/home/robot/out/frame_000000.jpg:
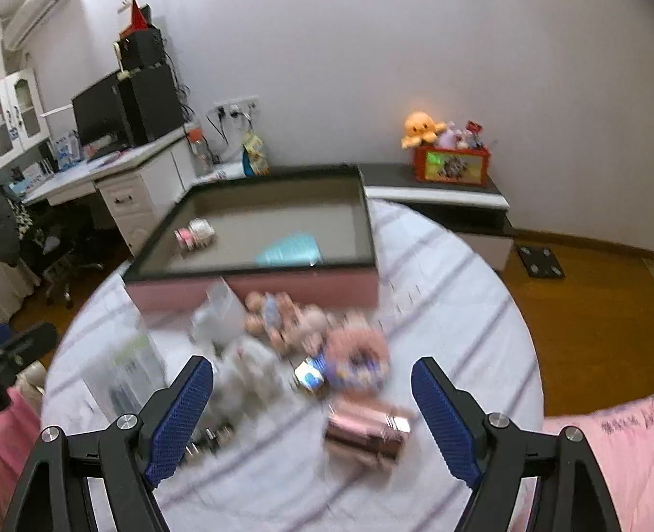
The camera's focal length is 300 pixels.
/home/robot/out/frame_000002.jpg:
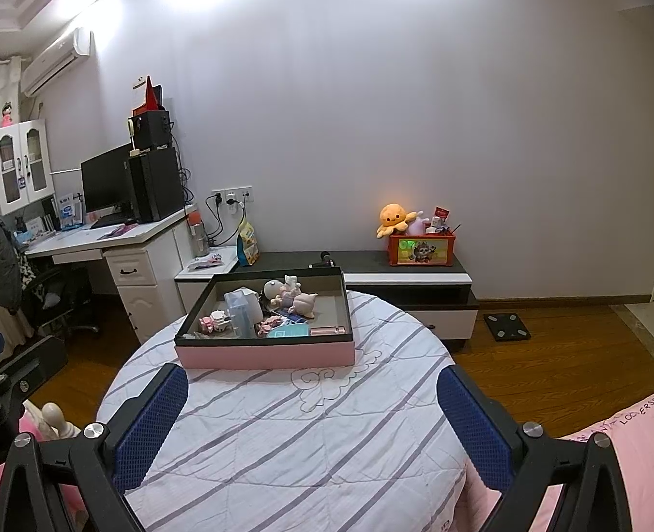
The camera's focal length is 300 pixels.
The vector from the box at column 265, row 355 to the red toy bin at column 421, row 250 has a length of 115.9 centimeters.
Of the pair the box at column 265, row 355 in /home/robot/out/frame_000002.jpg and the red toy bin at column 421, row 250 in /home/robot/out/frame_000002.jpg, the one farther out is the red toy bin.
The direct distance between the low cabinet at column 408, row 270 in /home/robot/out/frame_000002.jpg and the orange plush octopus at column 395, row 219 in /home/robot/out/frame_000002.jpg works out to 25.2 centimeters.
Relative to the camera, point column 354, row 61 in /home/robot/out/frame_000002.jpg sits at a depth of 127.1 centimeters.
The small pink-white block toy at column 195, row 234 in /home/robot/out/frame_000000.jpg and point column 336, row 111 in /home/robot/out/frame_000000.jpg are 115.7 centimeters apart.
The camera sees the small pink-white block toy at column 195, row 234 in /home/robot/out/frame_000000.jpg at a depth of 38.5 centimeters.
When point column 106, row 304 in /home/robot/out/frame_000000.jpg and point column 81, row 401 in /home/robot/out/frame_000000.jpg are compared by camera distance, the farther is point column 106, row 304 in /home/robot/out/frame_000000.jpg.
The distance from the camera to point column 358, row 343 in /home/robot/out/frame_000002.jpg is 48.0 centimeters.
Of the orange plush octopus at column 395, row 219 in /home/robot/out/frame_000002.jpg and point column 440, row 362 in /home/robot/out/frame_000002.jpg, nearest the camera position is point column 440, row 362 in /home/robot/out/frame_000002.jpg.
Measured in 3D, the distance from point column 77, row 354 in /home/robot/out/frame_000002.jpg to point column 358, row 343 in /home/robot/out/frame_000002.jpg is 201.9 centimeters.
